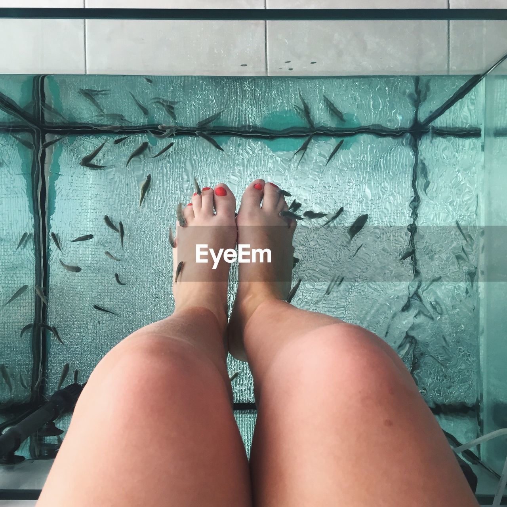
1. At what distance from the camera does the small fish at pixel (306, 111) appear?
Roughly 732 millimetres from the viewpoint.
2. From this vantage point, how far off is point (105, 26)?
It's roughly 674 millimetres from the lens.
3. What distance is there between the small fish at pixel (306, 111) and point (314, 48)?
It comes to 82 millimetres.
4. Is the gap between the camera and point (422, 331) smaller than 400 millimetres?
No.
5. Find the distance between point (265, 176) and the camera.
It's 751 millimetres away.
